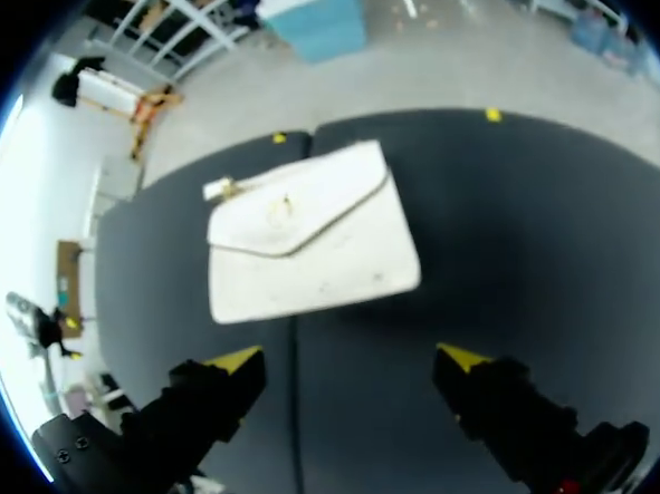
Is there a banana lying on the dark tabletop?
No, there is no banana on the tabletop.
Please give distance of the bag at (309, 233) from the point at (516, 135). Answer in meters.
The bag at (309, 233) and the point at (516, 135) are 0.246 m apart.
Checking: how far is the point at (225, 304) from the point at (333, 66)? Answer in meters.
Between the point at (225, 304) and the point at (333, 66), the distance is 1.611 m.
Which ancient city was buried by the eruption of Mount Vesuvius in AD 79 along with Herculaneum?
Pompeii
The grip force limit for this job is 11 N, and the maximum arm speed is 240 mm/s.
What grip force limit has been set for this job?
11 N
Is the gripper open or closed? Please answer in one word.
Open
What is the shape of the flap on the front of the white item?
The flap is roughly triangular, like that of an envelope.
quick check: the bag at (309, 233) or the point at (275, 147) closer to cam?
Between the bag at (309, 233) and the point at (275, 147), the one more in the foreground is the bag at (309, 233).
